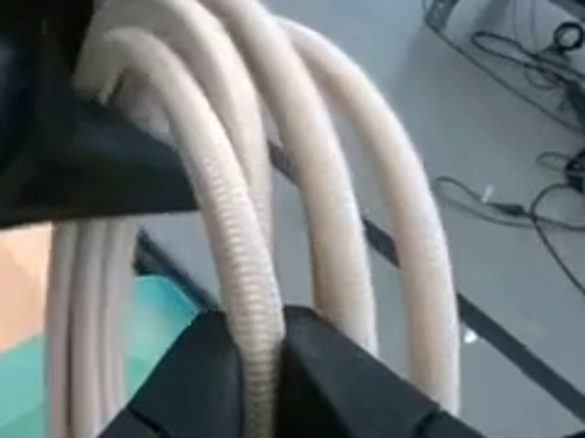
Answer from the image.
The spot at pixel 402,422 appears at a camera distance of 73 mm.
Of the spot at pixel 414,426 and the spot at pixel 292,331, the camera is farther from the spot at pixel 292,331.
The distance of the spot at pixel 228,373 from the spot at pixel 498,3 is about 3253 mm.
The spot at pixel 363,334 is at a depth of 107 mm.
